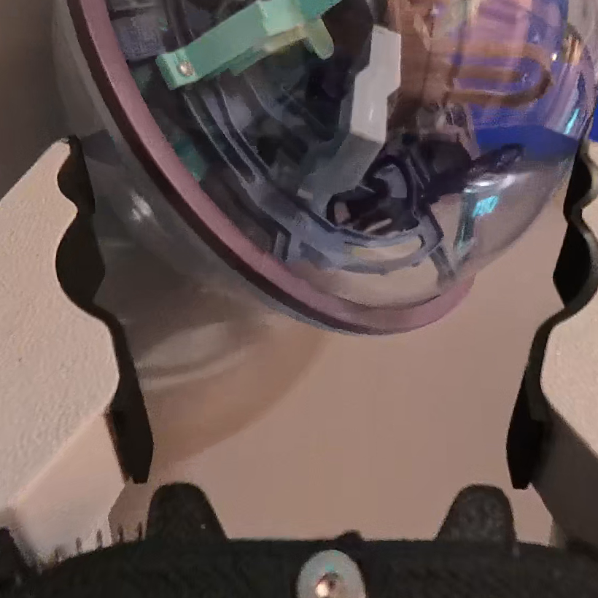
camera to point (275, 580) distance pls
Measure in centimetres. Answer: 5.7 centimetres
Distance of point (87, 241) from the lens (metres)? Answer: 0.102 metres
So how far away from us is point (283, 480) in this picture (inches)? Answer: 9.1 inches
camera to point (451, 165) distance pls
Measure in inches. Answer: 4.6 inches
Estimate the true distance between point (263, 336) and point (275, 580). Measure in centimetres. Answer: 18.0 centimetres
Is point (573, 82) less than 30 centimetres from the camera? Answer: yes
